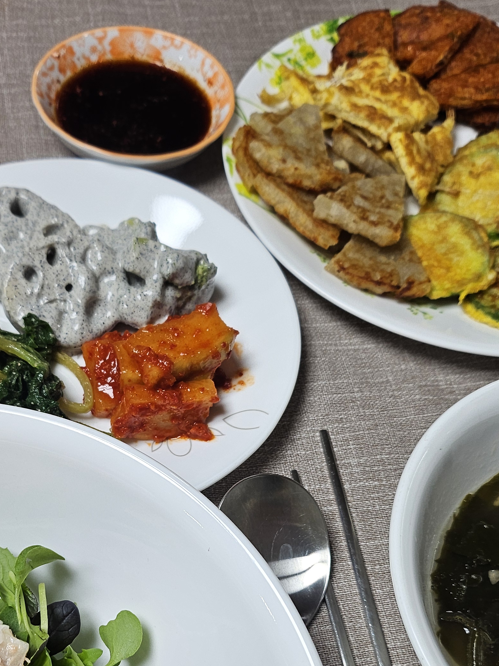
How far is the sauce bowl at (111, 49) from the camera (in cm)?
39.5
